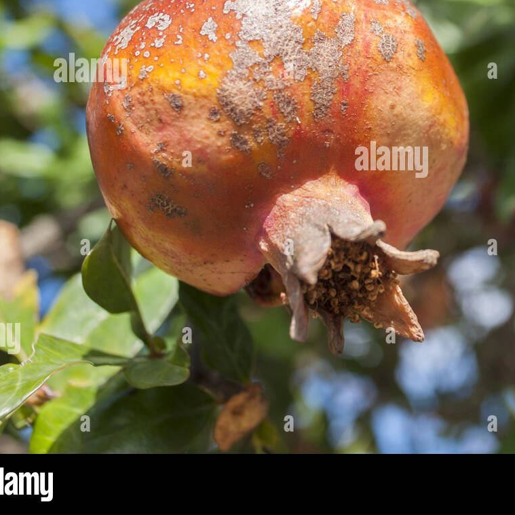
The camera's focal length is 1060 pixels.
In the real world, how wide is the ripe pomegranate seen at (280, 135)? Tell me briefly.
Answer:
Approximately 3.3 in.
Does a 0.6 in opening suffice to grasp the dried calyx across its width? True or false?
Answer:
false
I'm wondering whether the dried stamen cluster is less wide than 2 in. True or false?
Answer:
true
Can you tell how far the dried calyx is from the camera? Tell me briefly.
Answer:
8.2 in or so.
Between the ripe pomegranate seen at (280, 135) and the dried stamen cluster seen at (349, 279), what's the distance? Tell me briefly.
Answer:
~1.3 in
